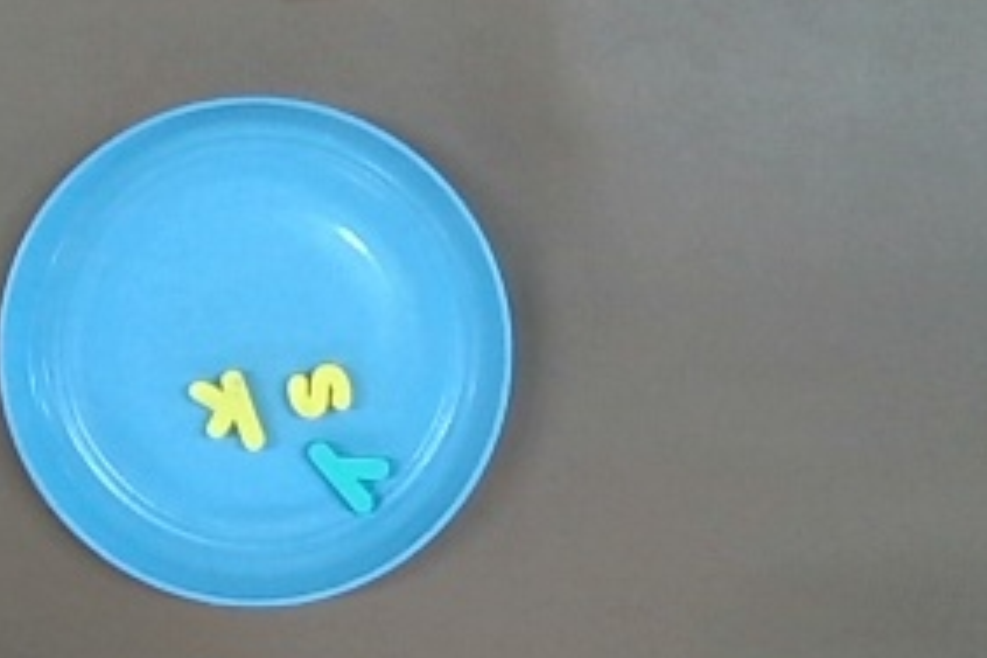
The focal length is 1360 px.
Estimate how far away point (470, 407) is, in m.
0.535
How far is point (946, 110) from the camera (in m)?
0.537
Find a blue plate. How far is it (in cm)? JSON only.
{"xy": [253, 344], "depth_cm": 53.9}
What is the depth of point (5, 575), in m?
0.553
